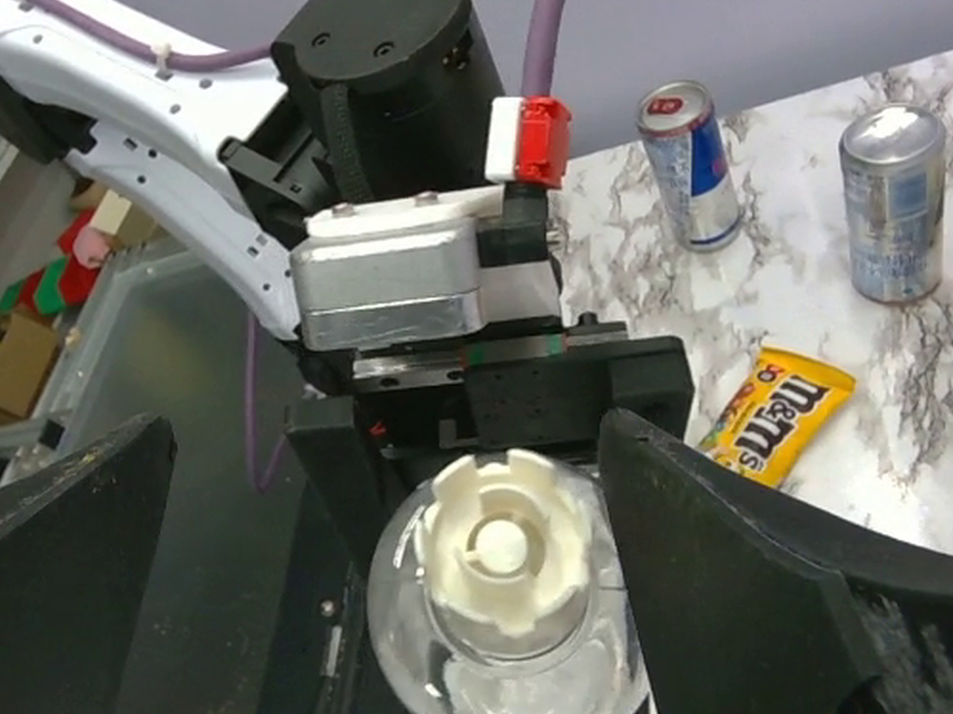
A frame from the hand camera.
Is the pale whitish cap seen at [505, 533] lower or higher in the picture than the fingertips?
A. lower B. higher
A. lower
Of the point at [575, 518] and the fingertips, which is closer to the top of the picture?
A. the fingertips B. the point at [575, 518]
A. the fingertips
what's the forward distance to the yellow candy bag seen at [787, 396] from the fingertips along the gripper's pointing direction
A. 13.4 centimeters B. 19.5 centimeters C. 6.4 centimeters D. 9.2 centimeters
B. 19.5 centimeters
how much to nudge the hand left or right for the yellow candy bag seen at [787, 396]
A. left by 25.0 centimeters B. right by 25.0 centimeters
B. right by 25.0 centimeters
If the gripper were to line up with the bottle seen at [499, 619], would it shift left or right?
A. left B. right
B. right
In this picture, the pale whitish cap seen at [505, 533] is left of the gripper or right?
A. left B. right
B. right
